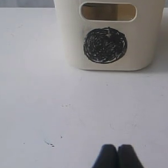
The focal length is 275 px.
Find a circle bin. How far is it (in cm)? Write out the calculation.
Location: (109, 53)
Edge pixels: (57, 19), (160, 21)
Size in the image = √((160 − 57)² + (21 − 19)²) = 103 px
Real size ≈ 15.1 cm
Depth = focal length × real size / size in the image = 275 × 15.1 / 103 = 40.3 cm
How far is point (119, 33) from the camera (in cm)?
39.7
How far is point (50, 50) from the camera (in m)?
0.516
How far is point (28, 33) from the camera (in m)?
0.569
